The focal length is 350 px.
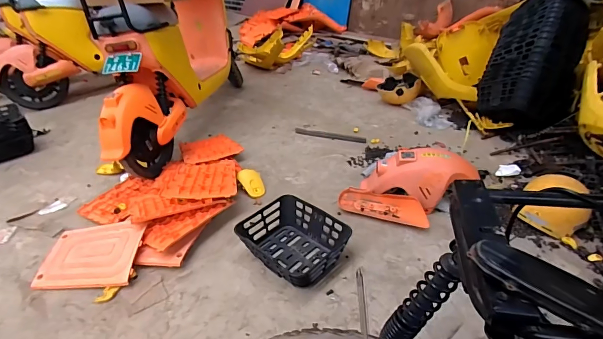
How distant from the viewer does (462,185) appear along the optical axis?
44.1 centimetres

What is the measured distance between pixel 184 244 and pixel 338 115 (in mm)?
1278

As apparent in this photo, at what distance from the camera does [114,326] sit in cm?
100.7

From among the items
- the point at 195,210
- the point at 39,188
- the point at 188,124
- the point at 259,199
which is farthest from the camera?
the point at 188,124

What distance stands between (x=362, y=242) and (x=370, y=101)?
127.5 centimetres

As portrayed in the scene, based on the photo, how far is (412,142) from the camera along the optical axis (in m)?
1.853

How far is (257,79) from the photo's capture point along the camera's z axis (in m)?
2.811

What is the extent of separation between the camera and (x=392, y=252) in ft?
3.925

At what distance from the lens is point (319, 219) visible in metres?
1.230

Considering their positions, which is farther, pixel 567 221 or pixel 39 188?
pixel 39 188

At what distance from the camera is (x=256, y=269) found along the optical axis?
3.802 ft

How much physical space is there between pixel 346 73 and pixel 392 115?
2.493 ft

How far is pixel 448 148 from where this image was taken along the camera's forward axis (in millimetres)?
1792

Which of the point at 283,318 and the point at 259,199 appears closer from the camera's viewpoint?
the point at 283,318

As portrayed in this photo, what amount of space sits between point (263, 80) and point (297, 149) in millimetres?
1178

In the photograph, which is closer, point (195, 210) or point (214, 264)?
point (214, 264)

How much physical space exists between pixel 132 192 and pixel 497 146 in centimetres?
172.3

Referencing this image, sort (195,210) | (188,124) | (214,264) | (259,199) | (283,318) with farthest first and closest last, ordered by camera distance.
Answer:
(188,124) → (259,199) → (195,210) → (214,264) → (283,318)

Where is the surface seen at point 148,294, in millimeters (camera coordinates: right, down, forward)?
(-472, 388, 1091)

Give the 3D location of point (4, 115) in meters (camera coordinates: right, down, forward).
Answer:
(-1.652, -0.303, 1.960)

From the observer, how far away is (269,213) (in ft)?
4.195

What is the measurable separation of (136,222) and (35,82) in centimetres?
178.3

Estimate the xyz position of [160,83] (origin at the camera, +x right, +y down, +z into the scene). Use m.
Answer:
(-0.629, -0.385, 1.570)
